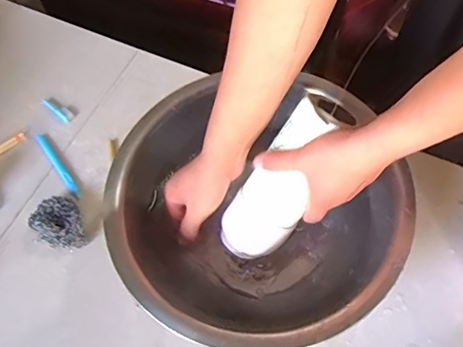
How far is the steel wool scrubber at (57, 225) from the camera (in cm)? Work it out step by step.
Opposite edges: (27, 221), (82, 221)
True span ~ 6.9 cm
Span in the image = 82 - 27 = 55 px
Focal length ~ 440 px
Distance from the camera = focal length * true span / span in the image = 440 * 6.9 / 55 = 55.2 cm
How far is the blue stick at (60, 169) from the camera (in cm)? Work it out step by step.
Opposite edges: (39, 134), (79, 197)
True span ~ 10.2 cm
Span in the image = sqrt((79 - 39)**2 + (197 - 134)**2) = 75 px
Distance from the camera = focal length * true span / span in the image = 440 * 10.2 / 75 = 59.8 cm
